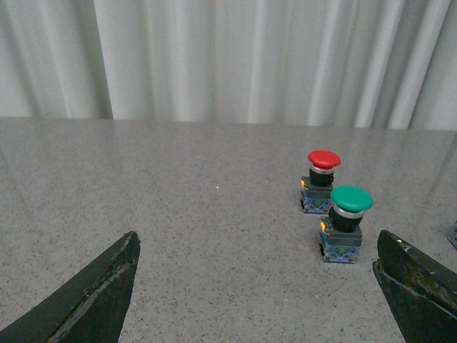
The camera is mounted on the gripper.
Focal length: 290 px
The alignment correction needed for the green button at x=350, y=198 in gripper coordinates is 10.3 cm to the right and 7.9 cm down.
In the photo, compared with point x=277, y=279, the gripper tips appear higher.
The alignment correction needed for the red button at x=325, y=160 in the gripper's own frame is 10.7 cm to the right and 8.3 cm down.
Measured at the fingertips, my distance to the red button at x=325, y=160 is 26.1 cm.
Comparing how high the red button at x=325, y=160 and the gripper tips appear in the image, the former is higher.
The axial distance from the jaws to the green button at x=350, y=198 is 13.8 cm.
